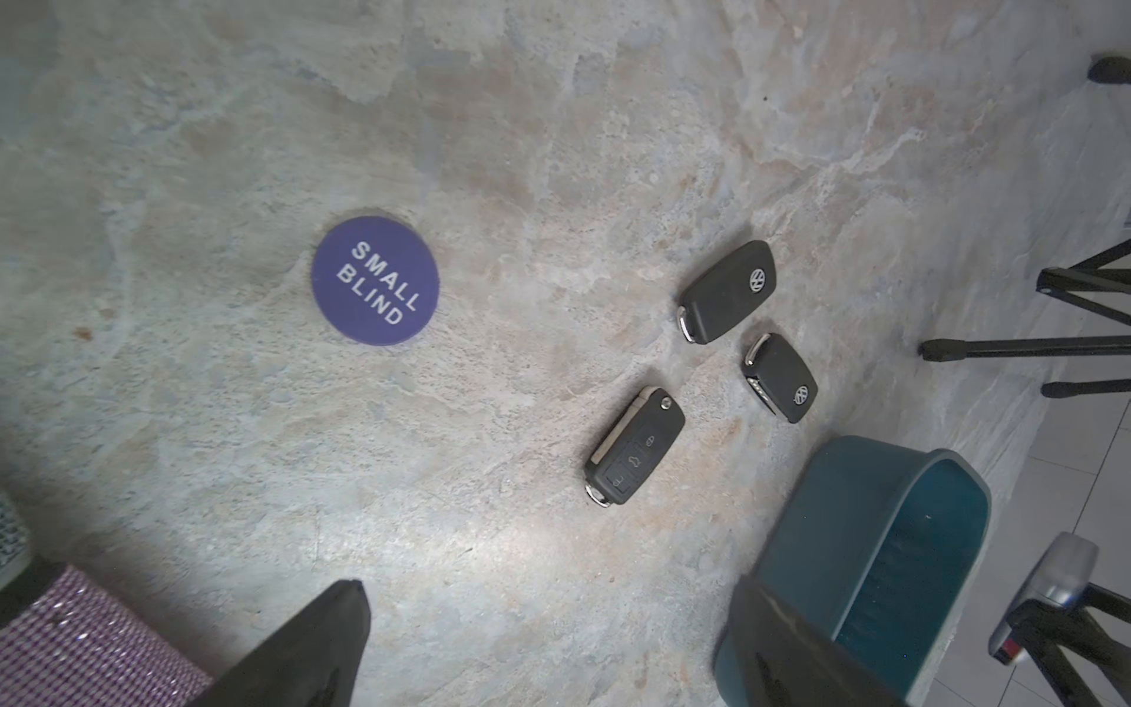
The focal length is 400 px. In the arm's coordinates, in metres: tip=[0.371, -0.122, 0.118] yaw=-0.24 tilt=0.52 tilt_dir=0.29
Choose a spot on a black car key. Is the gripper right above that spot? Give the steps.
Black car key: at (630, 452)
Going straight down, the gripper lands at: (455, 439)
Error right in the picture ~ 0.087 m
Error up in the picture ~ -0.016 m
Picture right, in the arm's axes = (cos(yaw), sin(yaw)) = (cos(-0.24), sin(-0.24)) = (0.971, -0.238)
Picture up, in the arm's axes = (-sin(yaw), cos(yaw)) = (0.238, 0.971)
Move = error right * picture right + error up * picture up = 0.087 * (0.971, -0.238) + (-0.016) * (0.238, 0.971) = (0.081, -0.036) m
Target = tip + move = (0.371, -0.122) + (0.081, -0.036) = (0.452, -0.158) m
Length of the move = sqrt(0.081**2 + (-0.036)**2) = 0.089 m
Lined up (within 0.02 m)? 0.089 >= 0.02, so no
